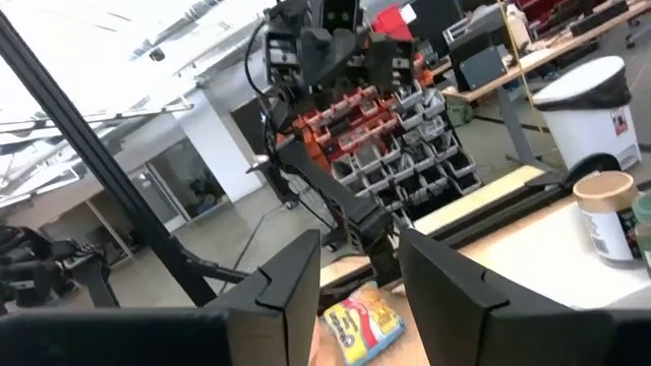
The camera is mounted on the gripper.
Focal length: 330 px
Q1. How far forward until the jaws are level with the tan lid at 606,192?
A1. 26.3cm forward.

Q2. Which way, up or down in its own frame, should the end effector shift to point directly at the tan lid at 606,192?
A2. Down.

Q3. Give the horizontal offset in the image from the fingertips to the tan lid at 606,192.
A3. 32.0cm right.

